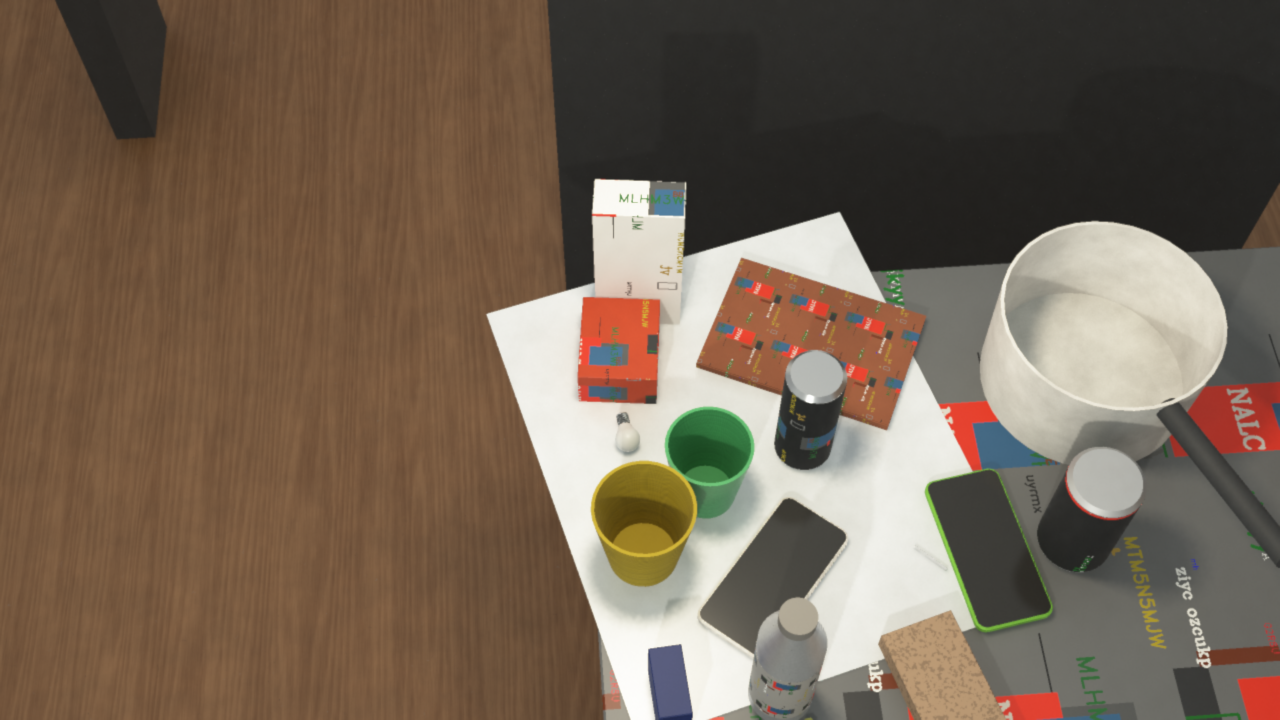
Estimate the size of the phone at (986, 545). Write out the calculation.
Physical size ≈ 14.5 cm
Endpoints: (960, 475), (1016, 624)
Apparent size = √((1016 - 960)² + (624 - 475)²) = 159 px
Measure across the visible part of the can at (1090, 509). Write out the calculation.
Physical size ≈ 6.4 cm
Endpoints: (1055, 491), (1125, 527)
Apparent size = √((1125 - 1055)² + (527 - 491)²) = 79 px
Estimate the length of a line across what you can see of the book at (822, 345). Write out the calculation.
Physical size ≈ 18.9 cm
Endpoints: (718, 311), (906, 373)
Apparent size = √((906 - 718)² + (373 - 311)²) = 198 px
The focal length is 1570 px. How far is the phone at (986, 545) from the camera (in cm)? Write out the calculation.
Depth = focal length · physical size / apparent size = 1570 · 14.5 / 159 = 143.2 cm
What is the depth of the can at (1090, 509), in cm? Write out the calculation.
Depth = focal length · physical size / apparent size = 1570 · 6.4 / 79 = 127.2 cm
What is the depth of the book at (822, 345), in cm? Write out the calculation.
Depth = focal length · physical size / apparent size = 1570 · 18.9 / 198 = 149.9 cm
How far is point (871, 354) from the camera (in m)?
1.50
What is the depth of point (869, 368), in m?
1.50
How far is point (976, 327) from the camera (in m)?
1.53
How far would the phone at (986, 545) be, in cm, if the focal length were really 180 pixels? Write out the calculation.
Depth = focal length · physical size / apparent size = 180 · 14.5 / 159 = 16.4 cm
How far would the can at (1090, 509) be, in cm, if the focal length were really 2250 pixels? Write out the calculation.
Depth = focal length · physical size / apparent size = 2250 · 6.4 / 79 = 182.3 cm
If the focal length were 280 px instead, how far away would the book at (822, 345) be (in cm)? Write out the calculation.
Depth = focal length · physical size / apparent size = 280 · 18.9 / 198 = 26.7 cm
